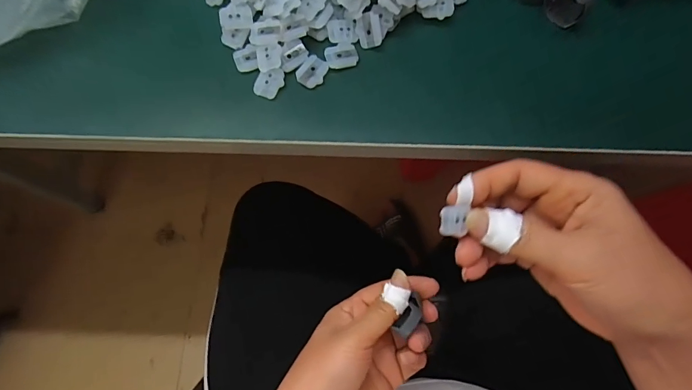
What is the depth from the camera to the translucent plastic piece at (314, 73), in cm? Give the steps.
Edges: (323, 60), (302, 85)
Physical size across the line of sight ~ 2.2 cm
Apparent size = sqrt((323 - 302)**2 + (85 - 60)**2) = 33 px
Focal length ~ 390 px
Distance = focal length * physical size / apparent size = 390 * 2.2 / 33 = 26.0 cm
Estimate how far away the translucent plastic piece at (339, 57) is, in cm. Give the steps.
Edges: (324, 55), (358, 55)
Physical size across the line of sight ~ 2.3 cm
Apparent size = 358 - 324 = 34 px
Distance = focal length * physical size / apparent size = 390 * 2.3 / 34 = 26.4 cm
